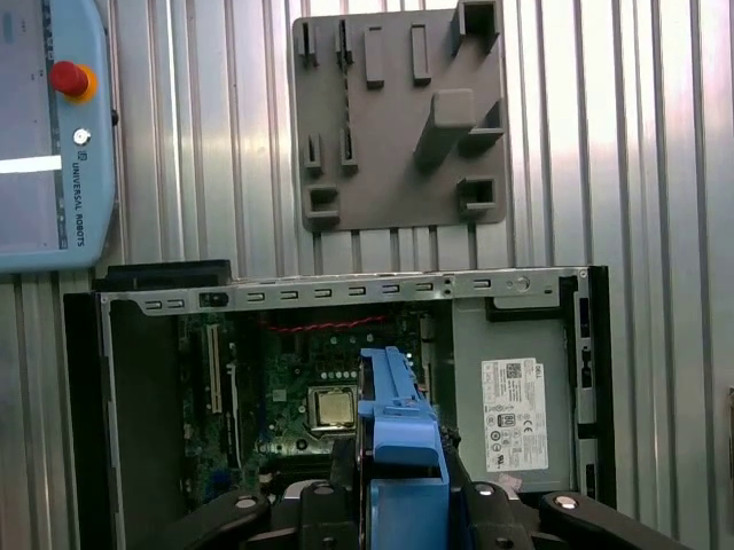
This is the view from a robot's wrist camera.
Compared to 3.9 inches, is the white sticker at pixel x=513, y=383 wider?
no

From end to end, how long is the white sticker at pixel x=513, y=383? (in inches) Answer in a sentence.
Measured along its longest side, the white sticker at pixel x=513, y=383 is about 3.0 inches.

Need depth of the motherboard at pixel x=268, y=380 from the camera. (in inches) Answer in a sentence.
The motherboard at pixel x=268, y=380 appears at a camera distance of 17.9 inches.

How far into the scene is the white sticker at pixel x=513, y=383, counting from the camera? (in inches) Answer in a sentence.
The range from the camera to the white sticker at pixel x=513, y=383 is 12.2 inches.

